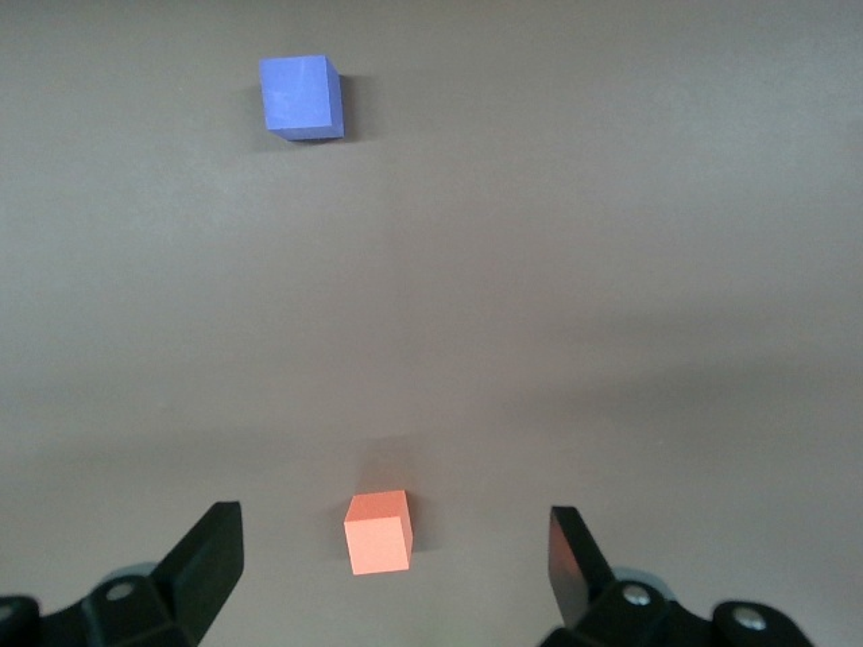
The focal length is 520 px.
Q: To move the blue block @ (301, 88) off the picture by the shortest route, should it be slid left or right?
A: Left.
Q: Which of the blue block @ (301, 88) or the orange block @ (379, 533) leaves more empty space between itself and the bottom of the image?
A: The blue block.
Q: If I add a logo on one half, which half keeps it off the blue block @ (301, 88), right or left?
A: Right.
